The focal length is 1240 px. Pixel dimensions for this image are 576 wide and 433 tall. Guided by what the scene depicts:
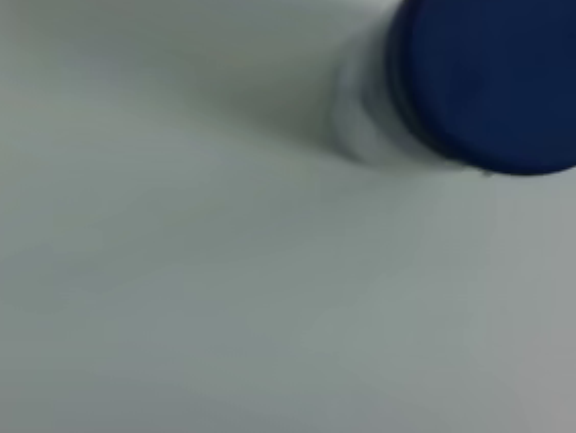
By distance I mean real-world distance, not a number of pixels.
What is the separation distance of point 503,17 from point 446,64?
0.045 feet

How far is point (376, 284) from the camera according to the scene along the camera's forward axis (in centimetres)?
41.5

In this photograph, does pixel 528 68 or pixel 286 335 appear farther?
pixel 286 335

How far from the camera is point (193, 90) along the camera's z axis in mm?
409

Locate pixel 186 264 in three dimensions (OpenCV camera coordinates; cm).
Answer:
(-3.3, 1.6, 41.1)

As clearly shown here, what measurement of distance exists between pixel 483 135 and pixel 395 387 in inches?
7.48

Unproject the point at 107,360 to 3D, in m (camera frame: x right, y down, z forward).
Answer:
(-0.060, 0.048, 0.410)

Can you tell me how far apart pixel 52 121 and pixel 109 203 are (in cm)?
3.3

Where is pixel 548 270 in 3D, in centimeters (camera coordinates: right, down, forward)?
(8.5, 1.7, 41.8)

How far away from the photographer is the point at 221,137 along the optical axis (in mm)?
410

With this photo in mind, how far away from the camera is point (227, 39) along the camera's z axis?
40.9 cm

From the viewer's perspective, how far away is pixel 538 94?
240 mm

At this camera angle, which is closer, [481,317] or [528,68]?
[528,68]

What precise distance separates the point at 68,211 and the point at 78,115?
0.105ft

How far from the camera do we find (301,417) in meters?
0.41

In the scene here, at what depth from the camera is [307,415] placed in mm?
415

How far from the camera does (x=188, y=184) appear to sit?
410mm

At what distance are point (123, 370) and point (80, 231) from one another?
0.05 meters

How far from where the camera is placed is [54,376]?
1.343 ft

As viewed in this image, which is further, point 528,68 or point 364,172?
point 364,172

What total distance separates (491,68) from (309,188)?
0.580ft
